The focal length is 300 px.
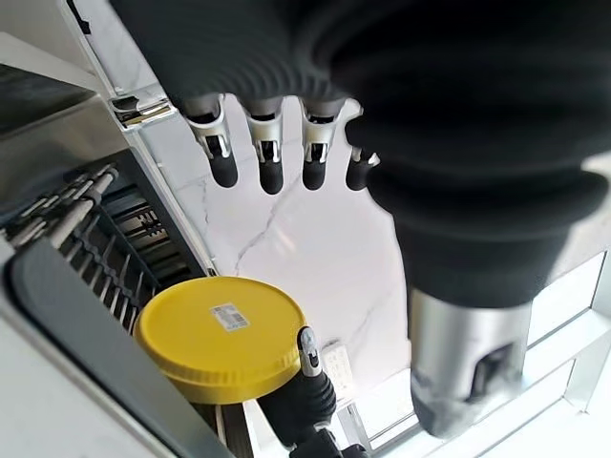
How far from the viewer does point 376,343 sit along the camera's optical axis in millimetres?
964

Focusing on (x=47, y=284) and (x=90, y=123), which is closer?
(x=47, y=284)

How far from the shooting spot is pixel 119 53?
18.16 inches

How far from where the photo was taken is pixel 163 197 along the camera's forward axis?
16.43 inches

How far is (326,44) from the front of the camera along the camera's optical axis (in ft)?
0.18

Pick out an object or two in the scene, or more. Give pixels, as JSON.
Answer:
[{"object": "plate", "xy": [221, 335]}]

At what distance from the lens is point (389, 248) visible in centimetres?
82.3

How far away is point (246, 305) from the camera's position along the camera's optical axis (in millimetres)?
370

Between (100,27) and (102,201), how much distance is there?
0.28m

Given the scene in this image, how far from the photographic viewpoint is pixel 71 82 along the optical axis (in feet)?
0.84

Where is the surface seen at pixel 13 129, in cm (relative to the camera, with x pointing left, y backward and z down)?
(32.0, -31.9, -12.7)

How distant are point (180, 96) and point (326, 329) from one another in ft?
2.71

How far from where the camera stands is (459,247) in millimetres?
61

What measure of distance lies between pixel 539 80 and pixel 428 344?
6.2 centimetres

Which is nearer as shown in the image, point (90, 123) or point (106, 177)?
point (106, 177)

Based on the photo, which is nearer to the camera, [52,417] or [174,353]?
[52,417]

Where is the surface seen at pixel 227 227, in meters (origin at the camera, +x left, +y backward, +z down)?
(0.176, -0.633, -0.041)

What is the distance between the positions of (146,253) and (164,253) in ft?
0.08
